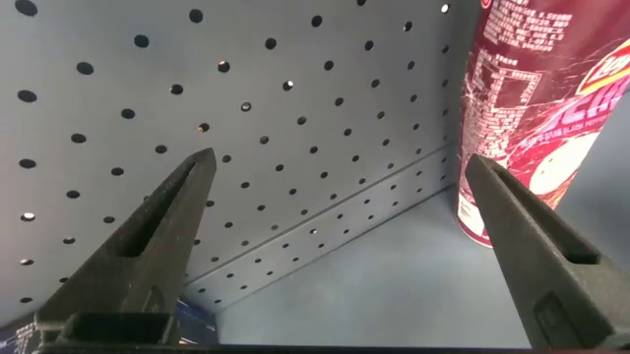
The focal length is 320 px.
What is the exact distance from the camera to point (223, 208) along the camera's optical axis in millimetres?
210

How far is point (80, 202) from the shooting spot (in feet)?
0.546

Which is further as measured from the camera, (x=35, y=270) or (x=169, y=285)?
(x=35, y=270)

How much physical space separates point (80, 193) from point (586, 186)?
359mm

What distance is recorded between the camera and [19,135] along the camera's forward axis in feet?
0.443

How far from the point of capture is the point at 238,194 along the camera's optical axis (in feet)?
0.680

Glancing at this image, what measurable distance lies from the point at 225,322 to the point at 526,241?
0.250 meters

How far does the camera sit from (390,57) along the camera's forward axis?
0.611ft

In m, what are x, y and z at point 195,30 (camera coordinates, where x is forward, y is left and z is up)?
(0.137, 0.051, 0.064)

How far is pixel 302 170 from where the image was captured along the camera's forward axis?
8.51 inches

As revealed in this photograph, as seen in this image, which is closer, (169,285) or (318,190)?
(169,285)

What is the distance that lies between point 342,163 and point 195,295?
157mm

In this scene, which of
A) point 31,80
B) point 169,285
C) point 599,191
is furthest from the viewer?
point 599,191

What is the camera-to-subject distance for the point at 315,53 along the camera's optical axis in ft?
0.544

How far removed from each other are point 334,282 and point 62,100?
0.220m

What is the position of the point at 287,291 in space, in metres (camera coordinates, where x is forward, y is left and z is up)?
(0.277, 0.024, -0.096)

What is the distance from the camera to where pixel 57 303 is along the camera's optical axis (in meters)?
0.066

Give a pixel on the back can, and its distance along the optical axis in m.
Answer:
(541, 108), 0.154 m
